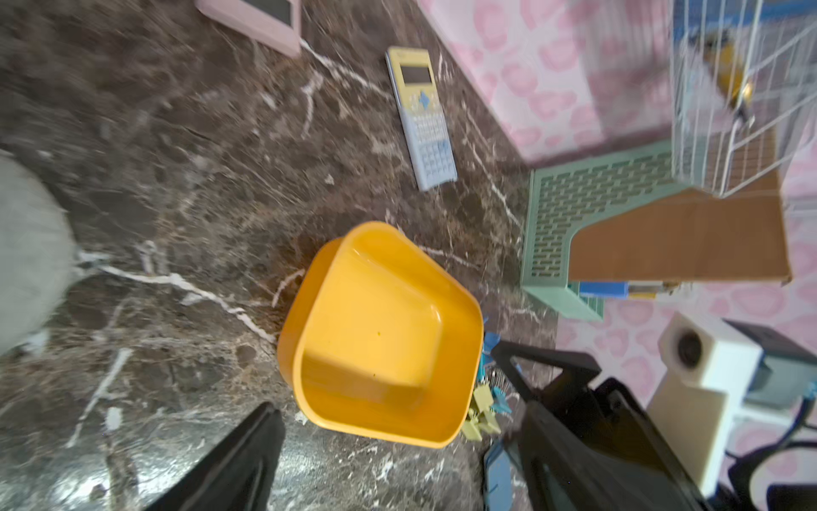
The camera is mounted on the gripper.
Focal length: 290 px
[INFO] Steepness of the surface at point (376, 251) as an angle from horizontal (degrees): 79
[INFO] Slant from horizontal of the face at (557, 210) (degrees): 86
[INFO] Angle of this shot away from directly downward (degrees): 46
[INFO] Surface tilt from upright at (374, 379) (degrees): 89
